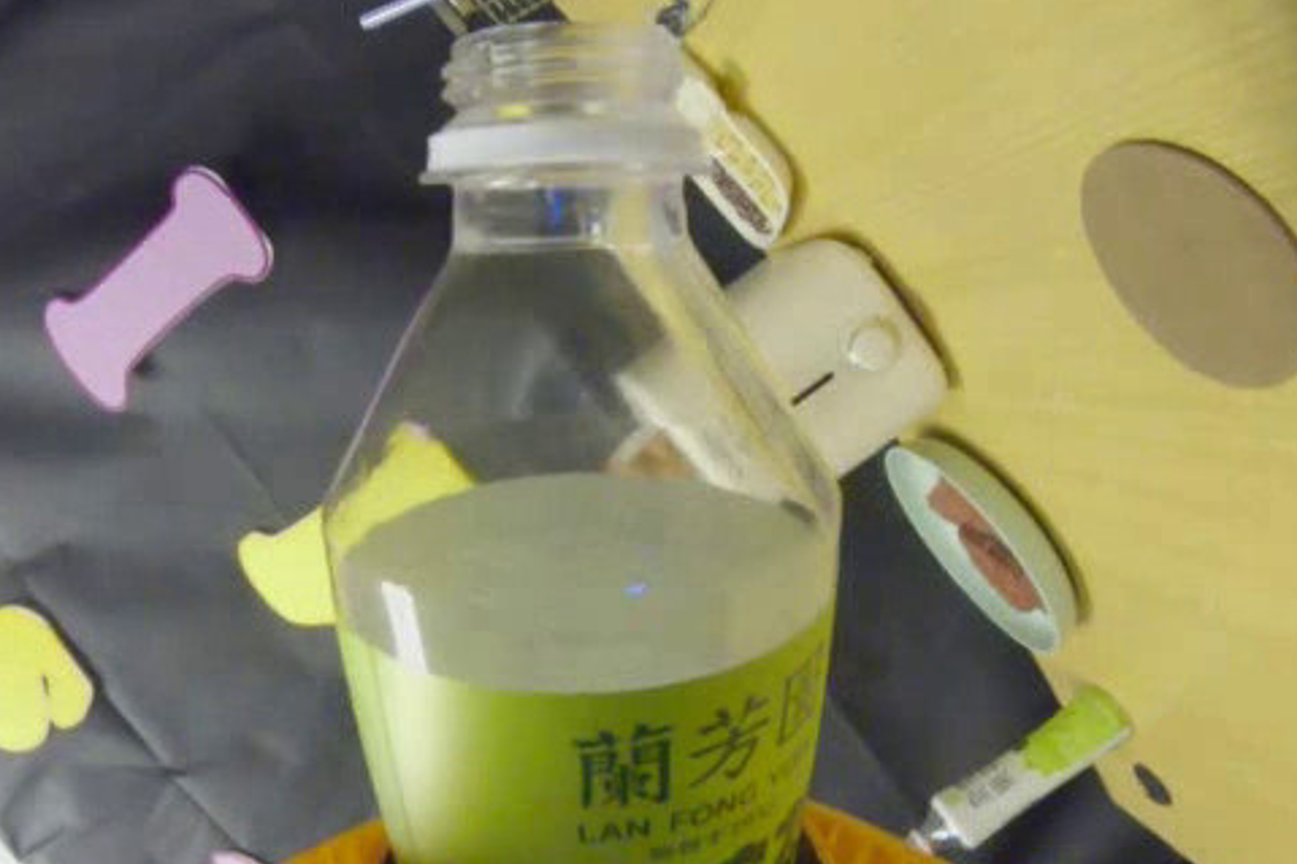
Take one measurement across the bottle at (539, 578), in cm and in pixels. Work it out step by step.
Physical size ≈ 5.1 cm
Edges: (334, 578), (835, 578)
Size in the image = 835 - 334 = 501 px
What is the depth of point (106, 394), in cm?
83.3
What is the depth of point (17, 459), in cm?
85.1
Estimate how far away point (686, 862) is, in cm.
8.4
